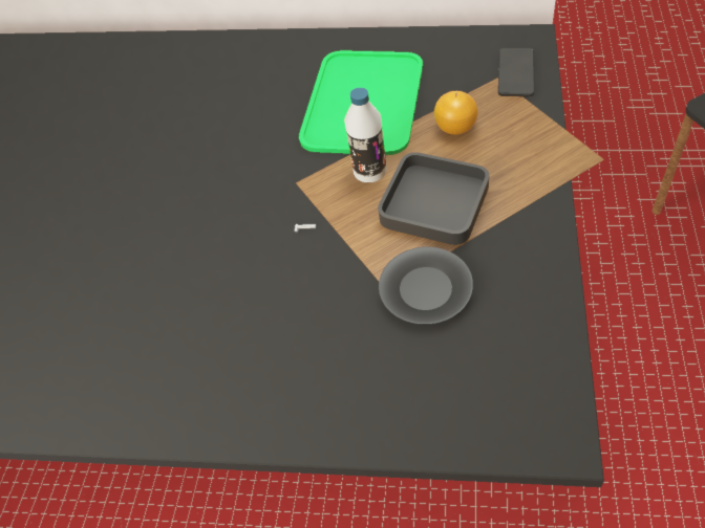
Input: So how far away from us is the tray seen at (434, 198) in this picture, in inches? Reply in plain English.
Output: The tray seen at (434, 198) sits about 45.9 inches away.
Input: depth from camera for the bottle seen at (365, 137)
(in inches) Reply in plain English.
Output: 44.3 inches.
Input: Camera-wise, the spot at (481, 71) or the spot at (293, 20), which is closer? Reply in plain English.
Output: Looks like the spot at (481, 71).
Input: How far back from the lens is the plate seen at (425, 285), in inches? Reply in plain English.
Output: 41.6 inches.
